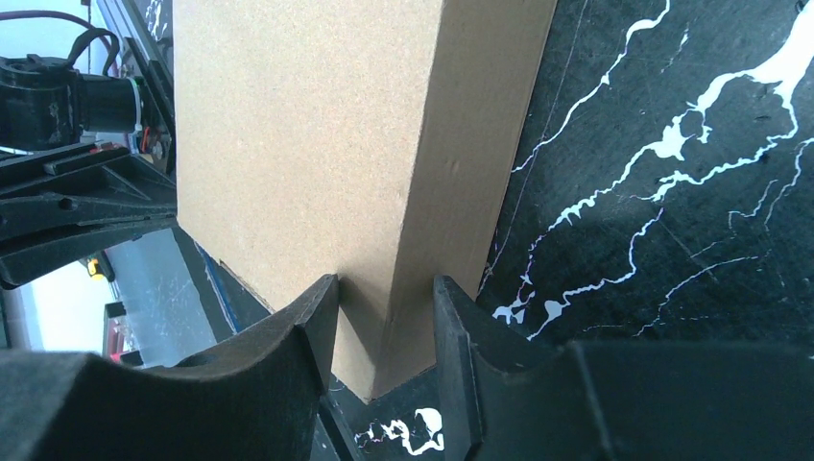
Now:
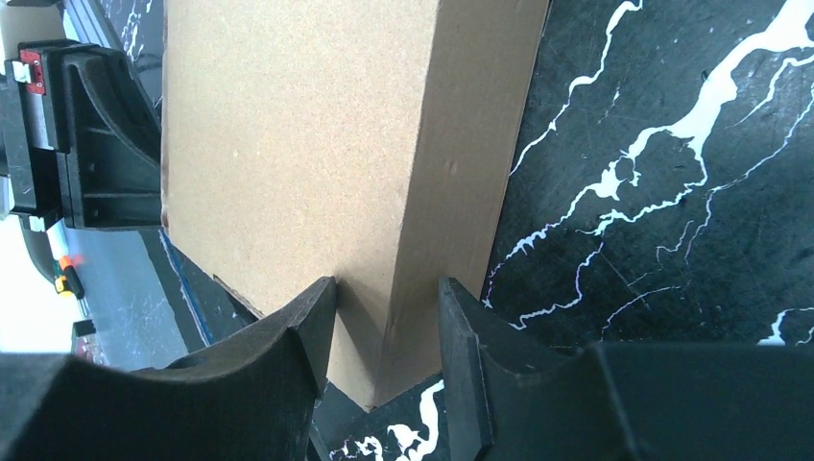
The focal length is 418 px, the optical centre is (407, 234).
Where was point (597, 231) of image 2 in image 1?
[656, 197]
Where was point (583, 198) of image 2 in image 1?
[639, 159]
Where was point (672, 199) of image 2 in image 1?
[750, 156]
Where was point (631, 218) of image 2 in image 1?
[698, 180]
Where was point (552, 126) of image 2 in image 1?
[605, 79]
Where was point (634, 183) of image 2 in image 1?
[702, 140]
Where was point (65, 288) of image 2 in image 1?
[97, 271]
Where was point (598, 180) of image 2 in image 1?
[659, 138]
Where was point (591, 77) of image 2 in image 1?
[654, 20]
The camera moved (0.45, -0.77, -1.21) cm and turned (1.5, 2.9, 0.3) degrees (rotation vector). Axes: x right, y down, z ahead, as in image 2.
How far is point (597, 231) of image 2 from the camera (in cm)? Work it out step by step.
In image 1: (656, 197)
Lens distortion: small
Without the rotation = (656, 197) rotated by (-1.5, -2.9, -0.3) degrees = (628, 208)
Disparity in x = 628 - 597 = 31 px
Pixels from centre = 628 - 407 = 221 px
Depth = (focal length * move right - pixels from centre * move ahead) / disparity = (418 * 0.45 - 221 * (-1.21)) / 31 = (188.1 - (-267.41)) / 31 = 455.51 / 31 = 14.7 cm
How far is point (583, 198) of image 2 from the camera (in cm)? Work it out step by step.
In image 1: (639, 159)
Lens distortion: small
Without the rotation = (639, 159) rotated by (-1.5, -2.9, -0.3) degrees = (611, 171)
Disparity in x = 611 - 583 = 28 px
Pixels from centre = 611 - 407 = 204 px
Depth = (focal length * move right - pixels from centre * move ahead) / disparity = (418 * 0.45 - 204 * (-1.21)) / 28 = (188.1 - (-246.84)) / 28 = 434.94 / 28 = 15.5 cm
